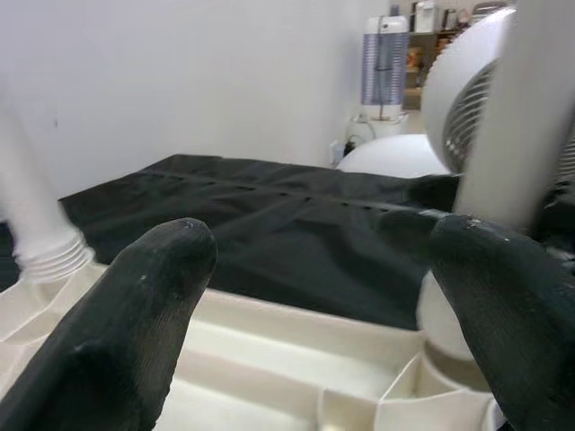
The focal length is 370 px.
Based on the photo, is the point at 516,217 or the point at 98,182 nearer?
the point at 516,217

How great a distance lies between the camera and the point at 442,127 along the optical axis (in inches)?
24.24

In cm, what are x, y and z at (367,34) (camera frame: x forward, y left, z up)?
(120.3, -25.0, 60.0)

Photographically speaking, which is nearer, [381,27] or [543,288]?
[543,288]

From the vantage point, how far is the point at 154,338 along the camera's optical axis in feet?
0.210

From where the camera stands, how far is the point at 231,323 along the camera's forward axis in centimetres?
25.3

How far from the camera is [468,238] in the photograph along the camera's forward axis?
0.081 metres

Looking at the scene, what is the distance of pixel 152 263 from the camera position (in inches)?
2.76

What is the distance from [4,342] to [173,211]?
0.228m

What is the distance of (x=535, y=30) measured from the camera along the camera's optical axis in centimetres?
11.4

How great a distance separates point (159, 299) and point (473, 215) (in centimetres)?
12.4

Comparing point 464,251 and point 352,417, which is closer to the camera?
point 464,251

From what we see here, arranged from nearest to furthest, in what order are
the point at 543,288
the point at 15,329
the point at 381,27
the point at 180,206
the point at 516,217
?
the point at 543,288, the point at 516,217, the point at 15,329, the point at 180,206, the point at 381,27

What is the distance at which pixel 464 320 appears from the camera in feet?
0.277

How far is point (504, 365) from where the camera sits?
0.230 ft

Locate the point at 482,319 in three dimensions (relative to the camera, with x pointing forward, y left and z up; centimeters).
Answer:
(7.6, -4.0, -2.2)

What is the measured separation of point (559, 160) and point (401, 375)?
0.125m

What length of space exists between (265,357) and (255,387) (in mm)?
22

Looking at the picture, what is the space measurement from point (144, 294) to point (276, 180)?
44.6 centimetres

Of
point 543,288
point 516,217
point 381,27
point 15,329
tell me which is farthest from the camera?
point 381,27

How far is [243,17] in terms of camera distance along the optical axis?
2.502ft

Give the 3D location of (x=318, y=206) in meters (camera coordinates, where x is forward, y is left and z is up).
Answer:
(0.426, -0.032, 0.011)

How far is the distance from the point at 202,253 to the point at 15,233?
0.846 ft
